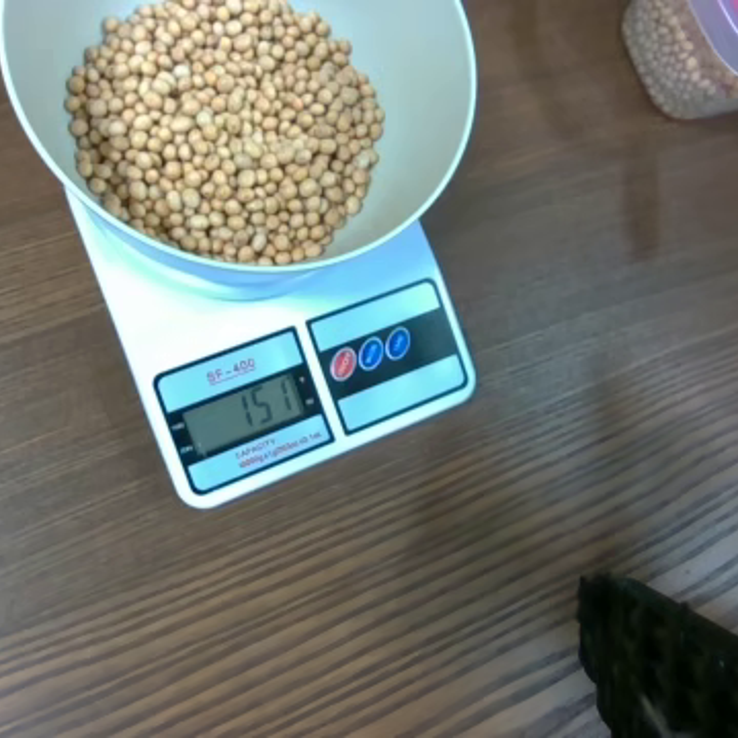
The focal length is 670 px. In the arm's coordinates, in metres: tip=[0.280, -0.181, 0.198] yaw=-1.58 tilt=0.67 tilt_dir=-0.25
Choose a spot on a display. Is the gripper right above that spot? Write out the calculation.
Display: pixel (257, 408)
Where the gripper would land: (201, 533)
Error right in the image ≈ 0.021 m
Error up in the image ≈ 0.055 m
Image right, in the arm's axes = (cos(yaw), sin(yaw)) = (cos(-1.58), sin(-1.58)) = (-0.009, -1.000)
Image up, in the arm's axes = (-sin(yaw), cos(yaw)) = (1.000, -0.009)
Move = error right · image right + error up · image up = 0.021 · (-0.009, -1.000) + 0.055 · (1.000, -0.009) = (0.055, -0.021) m
Target = tip + move = (0.280, -0.181) + (0.055, -0.021) = (0.335, -0.202) m
Distance to move = √(0.055² + (-0.021)²) = 0.059 m
Lined up (within 0.02 m)? 0.059 ≥ 0.02, so no
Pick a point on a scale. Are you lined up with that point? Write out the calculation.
Scale: pixel (290, 372)
Where the gripper would land: (201, 533)
Error right in the image ≈ 0.036 m
Error up in the image ≈ 0.071 m
Image right, in the arm's axes = (cos(yaw), sin(yaw)) = (cos(-1.58), sin(-1.58)) = (-0.009, -1.000)
Image up, in the arm's axes = (-sin(yaw), cos(yaw)) = (1.000, -0.009)
Move = error right · image right + error up · image up = 0.036 · (-0.009, -1.000) + 0.071 · (1.000, -0.009) = (0.071, -0.037) m
Target = tip + move = (0.280, -0.181) + (0.071, -0.037) = (0.351, -0.218) m
Distance to move = √(0.071² + (-0.037)²) = 0.080 m
Lined up (within 0.02 m)? 0.080 ≥ 0.02, so no
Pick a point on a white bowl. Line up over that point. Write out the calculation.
White bowl: pixel (406, 33)
Where the gripper would land: (201, 533)
Error right in the image ≈ 0.074 m
Error up in the image ≈ 0.205 m
Image right, in the arm's axes = (cos(yaw), sin(yaw)) = (cos(-1.58), sin(-1.58)) = (-0.009, -1.000)
Image up, in the arm's axes = (-sin(yaw), cos(yaw)) = (1.000, -0.009)
Move = error right · image right + error up · image up = 0.074 · (-0.009, -1.000) + 0.205 · (1.000, -0.009) = (0.204, -0.076) m
Target = tip + move = (0.280, -0.181) + (0.204, -0.076) = (0.484, -0.257) m
Distance to move = √(0.204² + (-0.076)²) = 0.218 m
Already lined up (within 0.02 m)? 0.218 ≥ 0.02, so no
